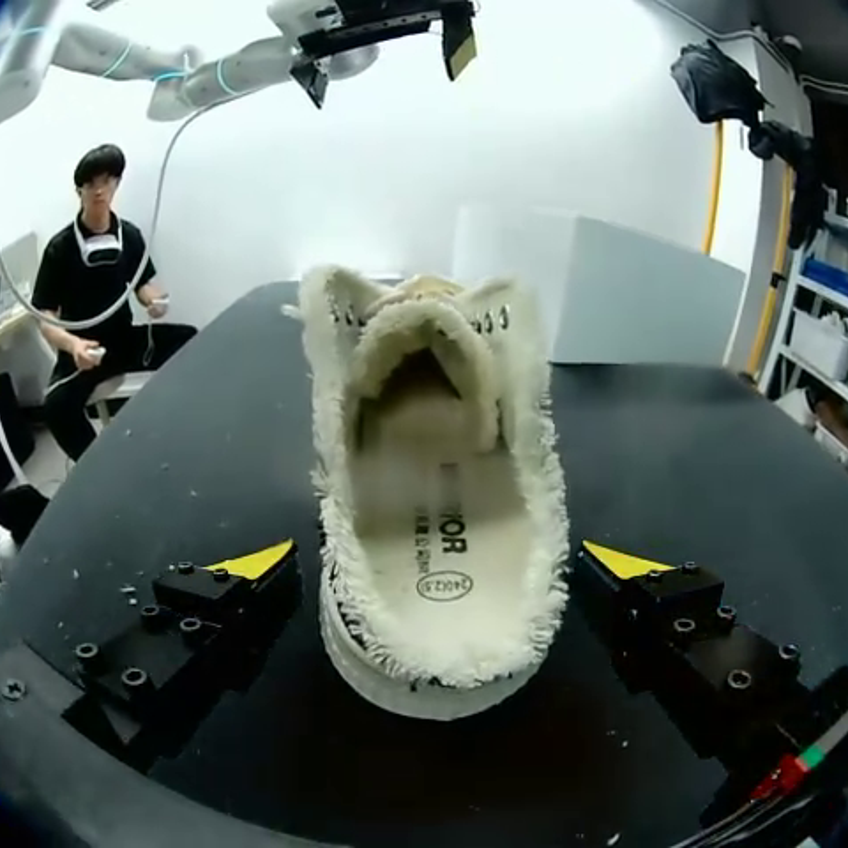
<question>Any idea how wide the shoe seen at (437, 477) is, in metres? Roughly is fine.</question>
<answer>0.07 metres</answer>
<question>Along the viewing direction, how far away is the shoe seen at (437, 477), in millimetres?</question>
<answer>149 millimetres</answer>
